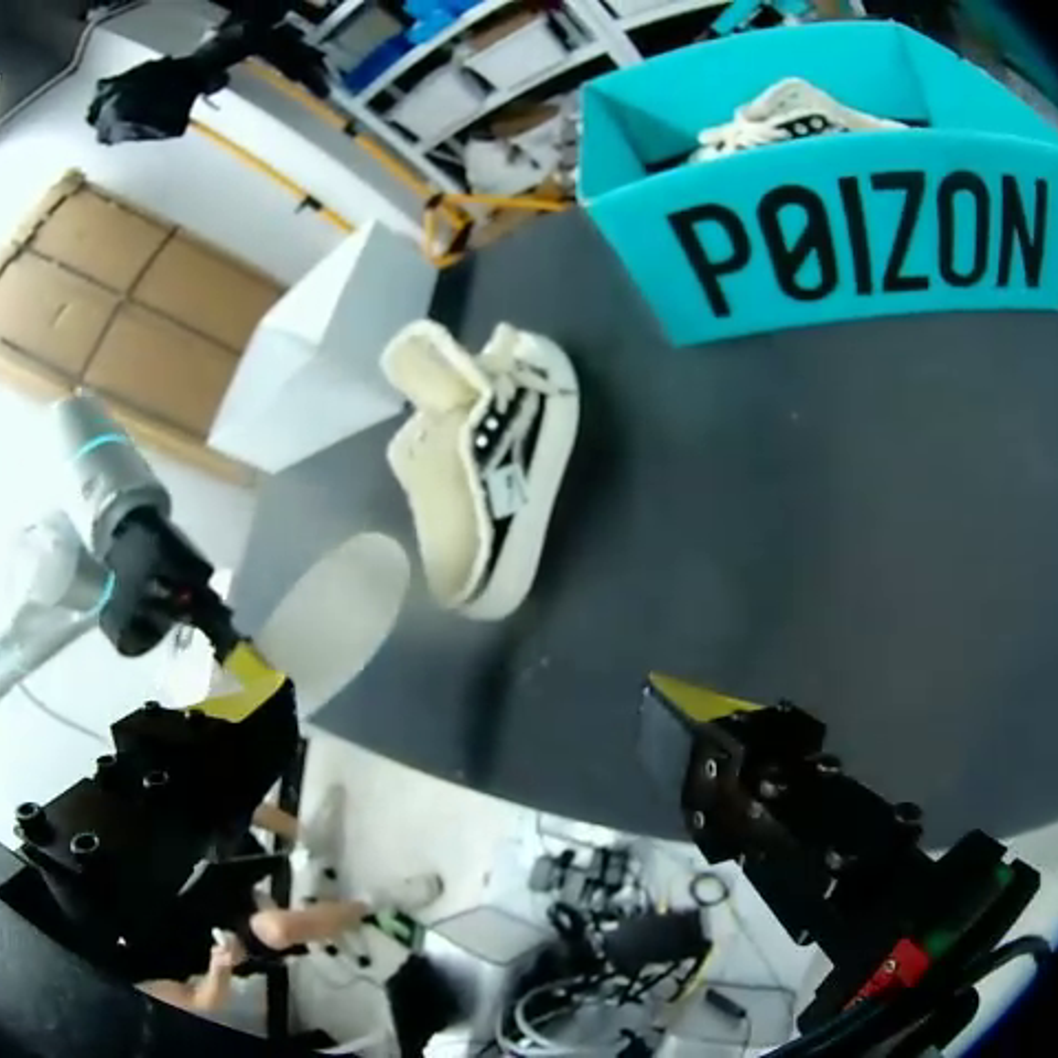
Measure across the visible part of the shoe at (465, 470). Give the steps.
Physical size: about 13.9 cm
Edges: (393, 470), (565, 470)
Size in the image = 565 - 393 = 172 px
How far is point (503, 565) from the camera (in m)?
0.340
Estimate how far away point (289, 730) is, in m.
0.103
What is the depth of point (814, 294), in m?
0.231
